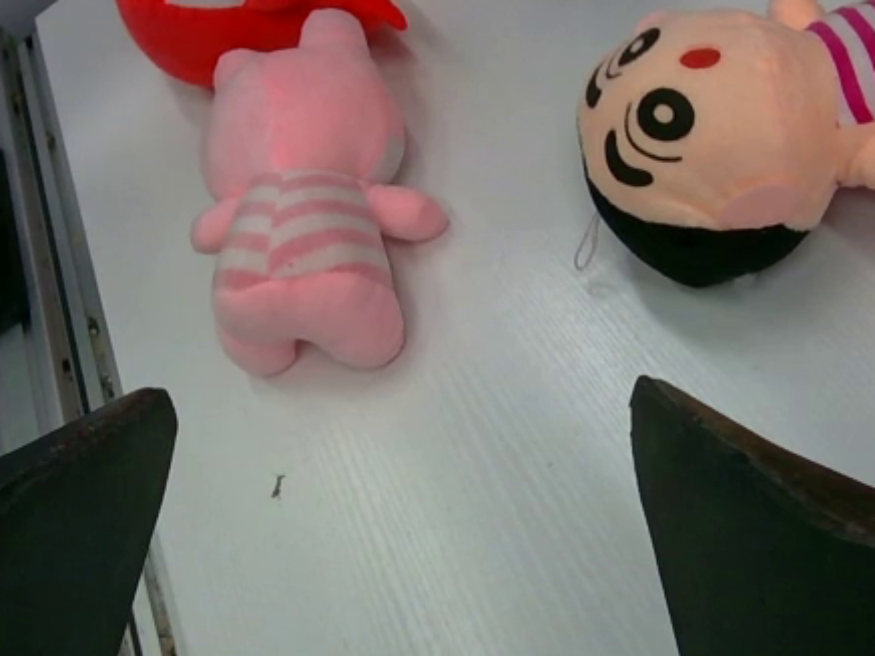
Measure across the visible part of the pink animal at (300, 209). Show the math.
Real size: about 11.1 cm
Opposite edges: (205, 252), (395, 167)
Apparent size = sqrt((395 - 205)^2 + (252 - 167)^2) = 208 px
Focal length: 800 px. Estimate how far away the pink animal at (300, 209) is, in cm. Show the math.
Distance from the camera = focal length * real size / apparent size = 800 * 11.1 / 208 = 42.7 cm
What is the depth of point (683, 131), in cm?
28.5
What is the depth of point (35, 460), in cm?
10.4
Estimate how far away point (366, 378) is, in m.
0.398
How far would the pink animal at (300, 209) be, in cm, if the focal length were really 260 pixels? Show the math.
Distance from the camera = focal length * real size / apparent size = 260 * 11.1 / 208 = 13.9 cm
